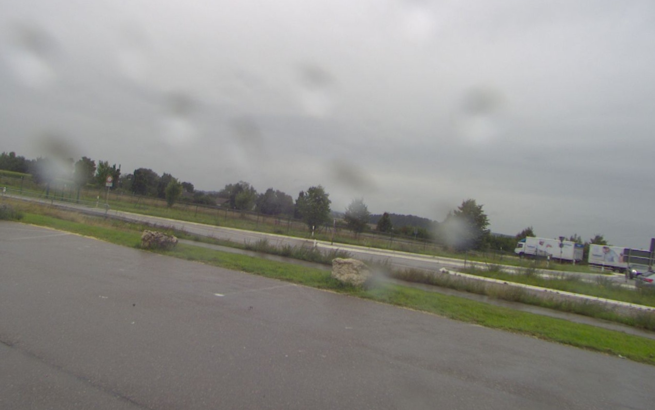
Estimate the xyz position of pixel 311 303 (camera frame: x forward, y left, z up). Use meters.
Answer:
(8.58, 0.28, -1.58)

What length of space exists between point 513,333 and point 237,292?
453 cm

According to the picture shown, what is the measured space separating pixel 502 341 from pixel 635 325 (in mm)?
14497

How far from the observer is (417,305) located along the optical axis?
10.0 metres

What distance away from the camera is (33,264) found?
27.6ft

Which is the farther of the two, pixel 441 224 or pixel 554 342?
pixel 441 224

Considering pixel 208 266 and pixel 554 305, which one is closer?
pixel 208 266

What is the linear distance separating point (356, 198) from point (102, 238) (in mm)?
67502

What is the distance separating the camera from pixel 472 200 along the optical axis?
2175 inches

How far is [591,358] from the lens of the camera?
302 inches

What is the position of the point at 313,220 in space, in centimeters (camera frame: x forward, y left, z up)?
(4852, 138, -138)

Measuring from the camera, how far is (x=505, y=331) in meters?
8.54

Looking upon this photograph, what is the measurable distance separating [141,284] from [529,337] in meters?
6.28

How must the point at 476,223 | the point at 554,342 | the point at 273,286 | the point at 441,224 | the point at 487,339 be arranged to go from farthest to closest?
1. the point at 441,224
2. the point at 476,223
3. the point at 273,286
4. the point at 554,342
5. the point at 487,339

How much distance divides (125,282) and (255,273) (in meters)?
3.61

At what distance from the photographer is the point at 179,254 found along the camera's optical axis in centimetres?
1248

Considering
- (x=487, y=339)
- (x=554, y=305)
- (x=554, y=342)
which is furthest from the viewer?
(x=554, y=305)

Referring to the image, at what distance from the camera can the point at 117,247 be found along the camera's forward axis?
12507 millimetres

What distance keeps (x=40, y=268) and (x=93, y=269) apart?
0.91 metres

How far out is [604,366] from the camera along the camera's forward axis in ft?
23.5

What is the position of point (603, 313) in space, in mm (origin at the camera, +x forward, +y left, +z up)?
(20525, -10183, -3888)

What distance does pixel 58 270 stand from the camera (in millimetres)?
8248

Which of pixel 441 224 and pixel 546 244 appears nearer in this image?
pixel 441 224
